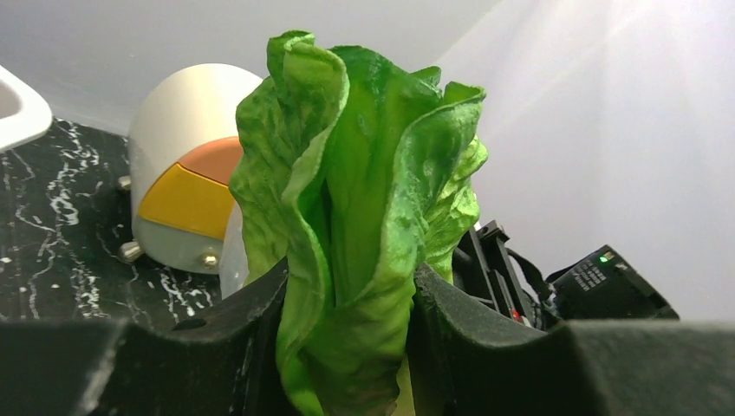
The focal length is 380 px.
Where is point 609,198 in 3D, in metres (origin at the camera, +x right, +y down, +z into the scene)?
(0.437, -0.024, 0.651)

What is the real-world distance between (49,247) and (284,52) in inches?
18.00

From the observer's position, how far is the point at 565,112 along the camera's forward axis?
28.04 inches

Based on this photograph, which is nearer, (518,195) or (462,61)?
(518,195)

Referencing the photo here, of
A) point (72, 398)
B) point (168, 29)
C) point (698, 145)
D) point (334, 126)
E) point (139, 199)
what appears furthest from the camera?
point (698, 145)

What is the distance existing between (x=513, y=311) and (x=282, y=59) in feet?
0.634

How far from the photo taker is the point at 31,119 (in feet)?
1.043

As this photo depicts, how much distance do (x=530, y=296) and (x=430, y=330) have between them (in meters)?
0.216

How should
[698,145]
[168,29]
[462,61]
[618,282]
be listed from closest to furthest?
1. [618,282]
2. [168,29]
3. [698,145]
4. [462,61]

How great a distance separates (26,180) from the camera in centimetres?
44.0

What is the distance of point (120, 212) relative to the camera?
512mm

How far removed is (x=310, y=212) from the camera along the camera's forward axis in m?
0.084

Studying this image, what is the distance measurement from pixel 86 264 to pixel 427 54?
0.767 meters

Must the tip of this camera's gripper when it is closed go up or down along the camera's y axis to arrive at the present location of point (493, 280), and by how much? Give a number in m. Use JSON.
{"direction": "down", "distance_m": 0.024}

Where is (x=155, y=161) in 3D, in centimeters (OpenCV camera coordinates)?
(-22.3, -5.4, 40.5)

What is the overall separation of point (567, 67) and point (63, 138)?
86.3 cm

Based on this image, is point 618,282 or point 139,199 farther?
point 139,199

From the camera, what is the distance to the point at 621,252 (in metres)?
0.631

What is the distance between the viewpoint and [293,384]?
89 mm

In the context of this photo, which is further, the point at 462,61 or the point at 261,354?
the point at 462,61

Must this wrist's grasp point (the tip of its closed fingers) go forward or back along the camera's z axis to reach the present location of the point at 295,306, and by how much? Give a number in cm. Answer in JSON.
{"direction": "back", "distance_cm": 6.0}

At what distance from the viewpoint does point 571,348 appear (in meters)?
0.038

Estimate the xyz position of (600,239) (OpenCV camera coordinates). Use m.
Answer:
(0.419, 0.049, 0.650)

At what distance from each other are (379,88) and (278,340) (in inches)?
2.76

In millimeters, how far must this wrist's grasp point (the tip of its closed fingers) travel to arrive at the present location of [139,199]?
351

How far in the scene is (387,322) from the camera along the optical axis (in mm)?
86

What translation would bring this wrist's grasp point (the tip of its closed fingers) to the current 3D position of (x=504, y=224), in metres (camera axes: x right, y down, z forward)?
(0.287, 0.008, 0.592)
